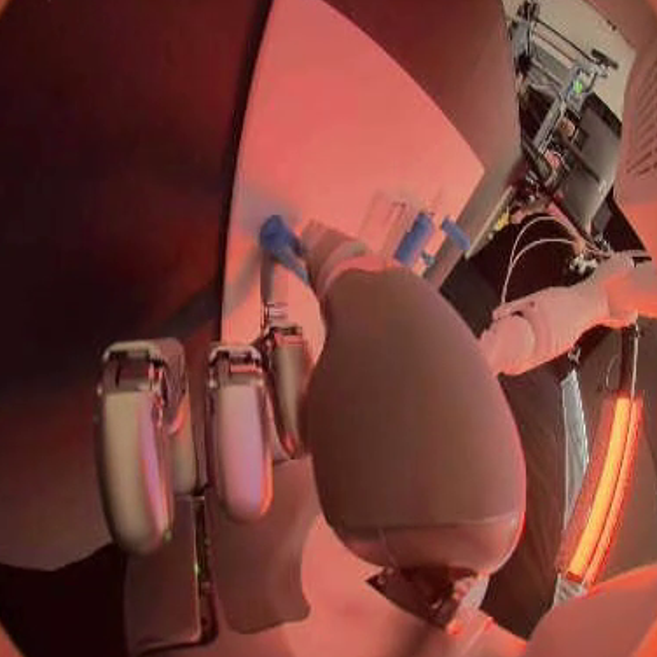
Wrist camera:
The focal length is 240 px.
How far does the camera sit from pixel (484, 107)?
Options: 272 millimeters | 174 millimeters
174 millimeters
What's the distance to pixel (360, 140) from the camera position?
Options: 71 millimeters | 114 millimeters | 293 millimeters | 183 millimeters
114 millimeters
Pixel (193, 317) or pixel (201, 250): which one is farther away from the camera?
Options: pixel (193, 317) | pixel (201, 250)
pixel (193, 317)
